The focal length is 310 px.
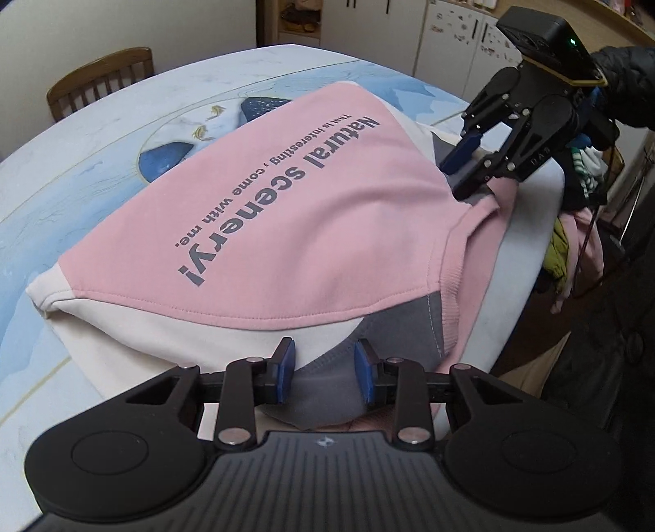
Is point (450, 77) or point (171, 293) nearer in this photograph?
point (171, 293)

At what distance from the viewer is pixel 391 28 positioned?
5.422 ft

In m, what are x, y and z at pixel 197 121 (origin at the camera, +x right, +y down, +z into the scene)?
(-0.174, -0.203, 0.353)

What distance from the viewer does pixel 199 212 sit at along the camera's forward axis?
0.673 ft

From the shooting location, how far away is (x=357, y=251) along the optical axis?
0.631 feet

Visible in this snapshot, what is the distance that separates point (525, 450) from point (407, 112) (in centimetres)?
46.2

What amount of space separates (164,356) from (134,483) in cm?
12.0

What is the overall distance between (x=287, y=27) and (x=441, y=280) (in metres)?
3.23

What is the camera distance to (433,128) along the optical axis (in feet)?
1.15

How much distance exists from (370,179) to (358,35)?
2421 mm

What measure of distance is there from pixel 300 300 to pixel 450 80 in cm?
211.9

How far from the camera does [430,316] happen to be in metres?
0.17

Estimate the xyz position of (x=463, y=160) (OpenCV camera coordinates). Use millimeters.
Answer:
(125, -101, 247)

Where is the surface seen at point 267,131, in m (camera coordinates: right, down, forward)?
(-0.056, -0.133, 0.267)

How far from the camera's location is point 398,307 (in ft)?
0.57

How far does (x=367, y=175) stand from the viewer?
0.24m

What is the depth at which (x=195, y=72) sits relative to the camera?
1.639 ft

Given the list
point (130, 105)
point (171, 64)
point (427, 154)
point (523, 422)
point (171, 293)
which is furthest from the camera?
point (171, 64)

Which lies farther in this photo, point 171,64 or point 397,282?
point 171,64

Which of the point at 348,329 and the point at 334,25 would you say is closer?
the point at 348,329

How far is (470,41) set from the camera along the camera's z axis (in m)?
1.35

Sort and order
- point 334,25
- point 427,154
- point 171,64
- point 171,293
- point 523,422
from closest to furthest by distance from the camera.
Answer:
point 523,422 < point 171,293 < point 427,154 < point 171,64 < point 334,25

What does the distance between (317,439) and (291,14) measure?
129.77 inches
